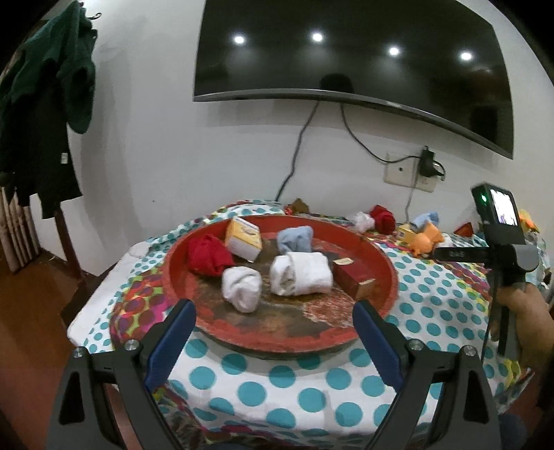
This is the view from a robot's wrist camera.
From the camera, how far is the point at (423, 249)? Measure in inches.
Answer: Approx. 14.2 in
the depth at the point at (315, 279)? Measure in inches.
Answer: Approx. 10.1 in
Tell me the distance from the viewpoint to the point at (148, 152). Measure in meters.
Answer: Approx. 0.605 m
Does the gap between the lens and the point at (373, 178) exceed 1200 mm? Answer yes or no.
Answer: No
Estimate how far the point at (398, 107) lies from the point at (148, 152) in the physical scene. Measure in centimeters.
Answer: Approx. 75.5 cm
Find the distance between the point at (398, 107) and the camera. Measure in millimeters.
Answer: Approx. 346 mm
